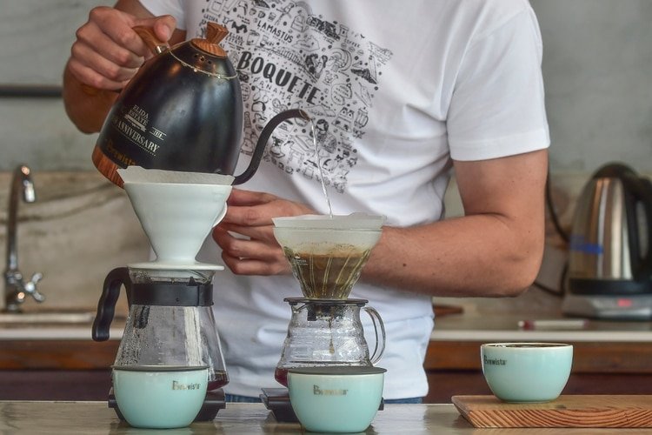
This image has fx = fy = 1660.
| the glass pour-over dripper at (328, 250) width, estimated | 0.1 metres |
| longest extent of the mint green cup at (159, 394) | 0.1 metres |
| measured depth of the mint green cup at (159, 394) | 1.9 metres |
